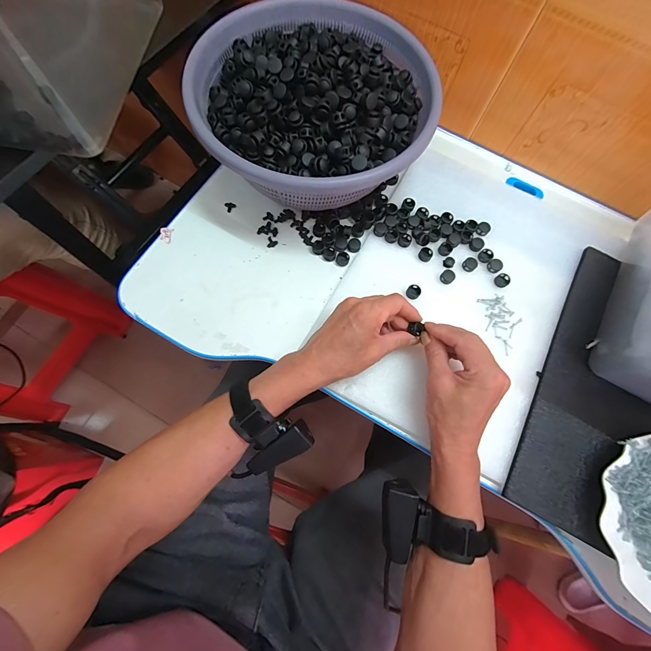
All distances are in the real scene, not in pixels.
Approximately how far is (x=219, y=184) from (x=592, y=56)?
0.466 meters

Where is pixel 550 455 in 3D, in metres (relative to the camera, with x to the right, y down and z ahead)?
(0.242, 0.141, 0.352)

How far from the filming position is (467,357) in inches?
12.19

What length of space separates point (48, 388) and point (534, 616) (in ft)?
4.433

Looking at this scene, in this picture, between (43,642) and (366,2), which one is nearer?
(43,642)

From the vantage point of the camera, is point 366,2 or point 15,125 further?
point 366,2

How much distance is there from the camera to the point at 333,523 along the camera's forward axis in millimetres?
484

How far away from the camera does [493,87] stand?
1.424 feet

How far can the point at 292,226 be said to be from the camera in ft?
1.459

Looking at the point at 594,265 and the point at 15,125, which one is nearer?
the point at 15,125

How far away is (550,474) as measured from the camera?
0.346 metres

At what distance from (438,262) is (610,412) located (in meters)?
0.256

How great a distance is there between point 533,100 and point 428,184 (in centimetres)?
16.1

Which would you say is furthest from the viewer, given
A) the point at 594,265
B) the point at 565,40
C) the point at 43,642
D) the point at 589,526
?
the point at 594,265

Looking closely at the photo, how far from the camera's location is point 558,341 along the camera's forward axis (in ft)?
1.303

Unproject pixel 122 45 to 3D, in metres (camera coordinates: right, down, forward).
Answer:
(-0.235, -0.325, 0.378)

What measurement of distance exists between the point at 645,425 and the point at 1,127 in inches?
28.77

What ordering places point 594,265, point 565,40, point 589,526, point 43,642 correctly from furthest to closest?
point 594,265
point 565,40
point 589,526
point 43,642

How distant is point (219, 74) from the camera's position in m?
0.416

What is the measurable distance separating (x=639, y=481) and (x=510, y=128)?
1.512ft

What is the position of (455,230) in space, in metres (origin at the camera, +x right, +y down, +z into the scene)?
(0.174, -0.127, 0.435)

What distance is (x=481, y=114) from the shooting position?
0.469m

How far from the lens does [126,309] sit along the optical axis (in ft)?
1.318
